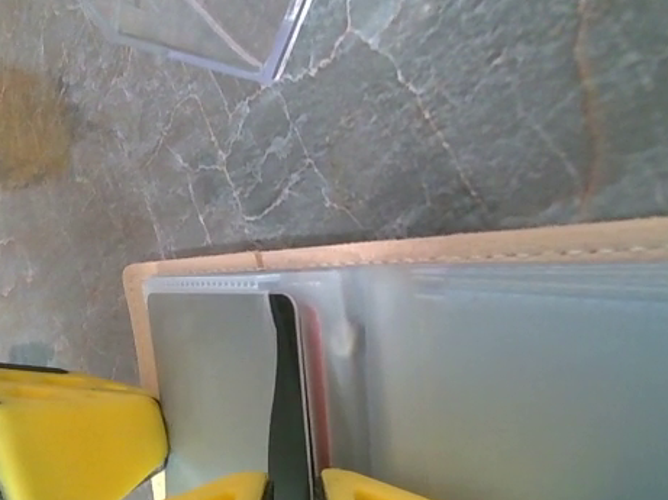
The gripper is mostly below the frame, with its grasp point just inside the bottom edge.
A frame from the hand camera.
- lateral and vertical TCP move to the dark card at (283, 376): Left by 0.00m, then up by 0.01m.
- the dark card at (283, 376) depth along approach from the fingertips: 0.02m.
